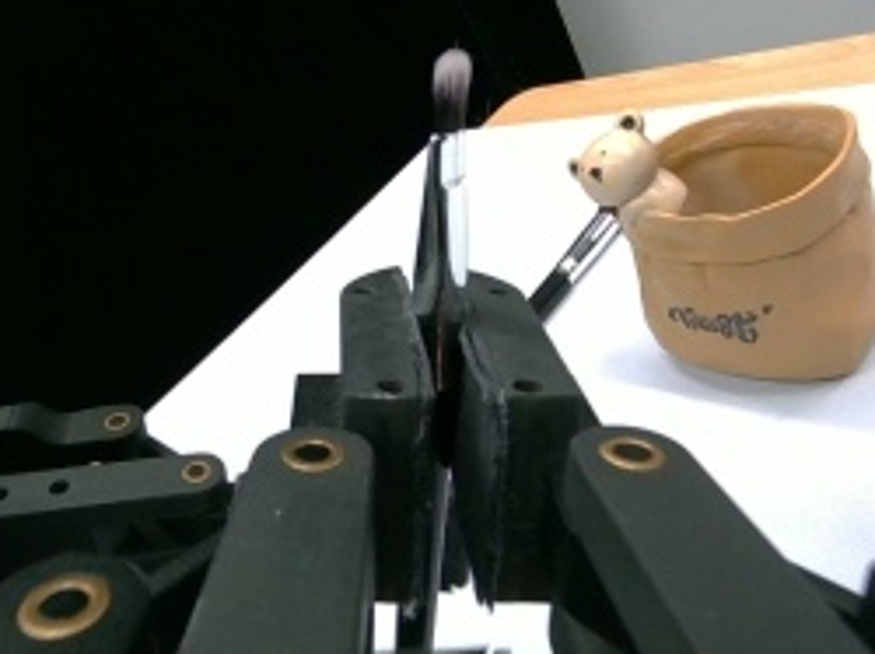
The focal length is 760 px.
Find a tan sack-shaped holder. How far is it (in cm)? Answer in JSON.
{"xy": [764, 264], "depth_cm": 24.0}
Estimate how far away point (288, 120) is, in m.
1.307
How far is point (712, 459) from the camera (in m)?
0.261
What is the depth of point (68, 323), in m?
1.130
